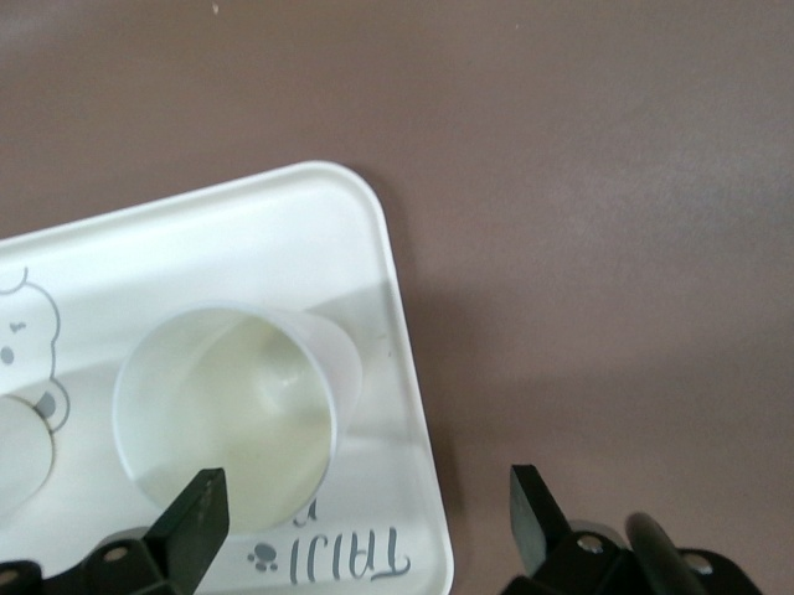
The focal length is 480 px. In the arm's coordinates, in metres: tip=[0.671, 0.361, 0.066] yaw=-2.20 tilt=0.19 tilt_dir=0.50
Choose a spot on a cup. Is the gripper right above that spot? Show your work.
Cup: pixel (243, 389)
Spot straight below the gripper: (399, 420)
Error right in the picture ≈ -0.077 m
Error up in the picture ≈ 0.014 m
Picture right, in the arm's axes = (cos(yaw), sin(yaw)) = (cos(-2.20), sin(-2.20)) = (-0.589, -0.808)
Picture up, in the arm's axes = (-sin(yaw), cos(yaw)) = (0.808, -0.589)
Move = error right * picture right + error up * picture up = -0.077 * (-0.589, -0.808) + 0.014 * (0.808, -0.589) = (0.057, 0.054) m
New position = tip + move = (0.671, 0.361) + (0.057, 0.054) = (0.728, 0.415) m
Length of the move = sqrt(0.057^2 + 0.054^2) = 0.079 m
Lined up (within 0.02 m)? 0.079 >= 0.02, so no
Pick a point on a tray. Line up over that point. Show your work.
Tray: pixel (290, 236)
Spot straight below the gripper: (399, 420)
Error right in the picture ≈ -0.051 m
Error up in the picture ≈ 0.089 m
Picture right, in the arm's axes = (cos(yaw), sin(yaw)) = (cos(-2.20), sin(-2.20)) = (-0.589, -0.808)
Picture up, in the arm's axes = (-sin(yaw), cos(yaw)) = (0.808, -0.589)
Move = error right * picture right + error up * picture up = -0.051 * (-0.589, -0.808) + 0.089 * (0.808, -0.589) = (0.102, -0.011) m
New position = tip + move = (0.671, 0.361) + (0.102, -0.011) = (0.773, 0.350) m
Length of the move = sqrt(0.102^2 + (-0.011)^2) = 0.103 m
Lined up already (within 0.02 m)? 0.103 >= 0.02, so no
